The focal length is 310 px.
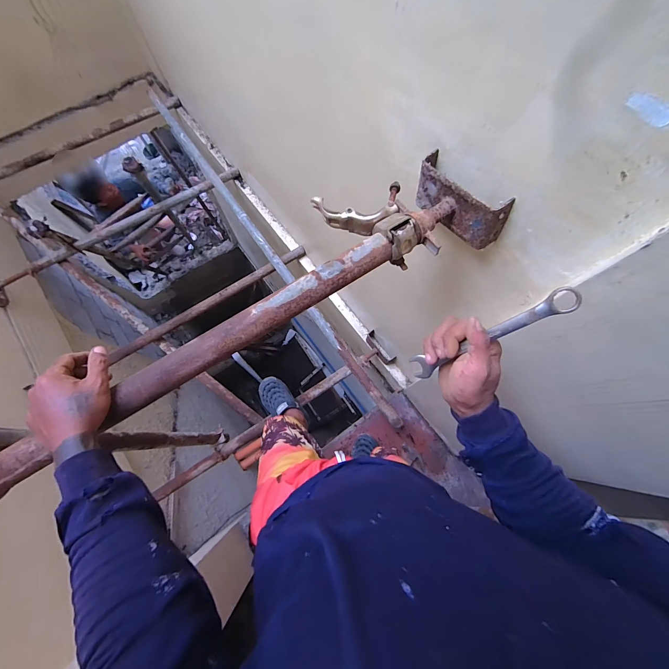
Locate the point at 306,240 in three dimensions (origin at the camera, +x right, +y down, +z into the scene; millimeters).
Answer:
(-148, -486, 1609)

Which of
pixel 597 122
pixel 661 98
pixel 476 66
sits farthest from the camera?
pixel 476 66

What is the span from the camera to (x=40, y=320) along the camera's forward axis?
1.739 metres

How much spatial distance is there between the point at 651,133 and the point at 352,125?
54.4 cm

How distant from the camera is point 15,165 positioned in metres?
1.819

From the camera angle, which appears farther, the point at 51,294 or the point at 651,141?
the point at 51,294

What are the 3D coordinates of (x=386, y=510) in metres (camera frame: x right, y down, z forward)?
(0.057, 0.195, 0.346)

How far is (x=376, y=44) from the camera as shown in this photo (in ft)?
1.668

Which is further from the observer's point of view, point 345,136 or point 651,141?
point 345,136

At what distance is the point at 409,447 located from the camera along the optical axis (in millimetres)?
1417

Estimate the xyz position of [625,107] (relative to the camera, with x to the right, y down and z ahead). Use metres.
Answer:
(0.288, -0.225, 0.309)

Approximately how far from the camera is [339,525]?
1.077 ft

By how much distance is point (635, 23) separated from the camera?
27.0cm

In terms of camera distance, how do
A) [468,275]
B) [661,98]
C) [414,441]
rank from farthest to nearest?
1. [414,441]
2. [468,275]
3. [661,98]

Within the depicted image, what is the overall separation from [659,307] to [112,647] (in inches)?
25.43

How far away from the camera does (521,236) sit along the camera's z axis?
50.2cm

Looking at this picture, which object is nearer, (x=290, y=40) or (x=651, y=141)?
(x=651, y=141)

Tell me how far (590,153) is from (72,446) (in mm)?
688

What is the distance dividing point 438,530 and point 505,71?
0.527 m

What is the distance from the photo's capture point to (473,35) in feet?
1.264

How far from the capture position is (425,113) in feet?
1.677

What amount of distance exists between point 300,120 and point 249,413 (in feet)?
3.813

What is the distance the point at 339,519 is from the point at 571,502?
27.6 centimetres
